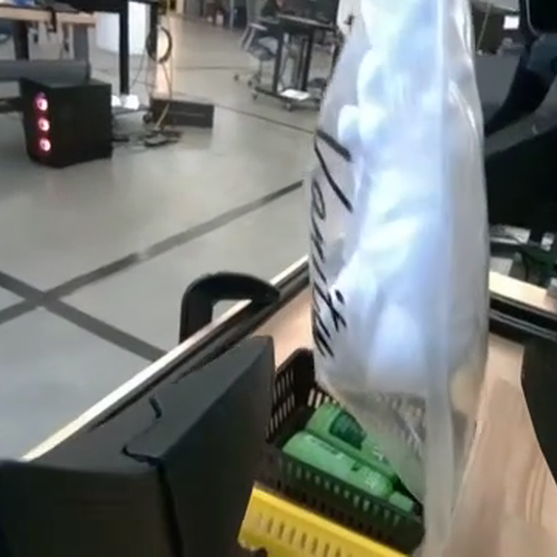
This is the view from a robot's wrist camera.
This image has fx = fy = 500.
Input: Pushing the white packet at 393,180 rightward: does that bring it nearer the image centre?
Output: no
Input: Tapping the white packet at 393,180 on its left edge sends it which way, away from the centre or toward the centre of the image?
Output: away from the centre
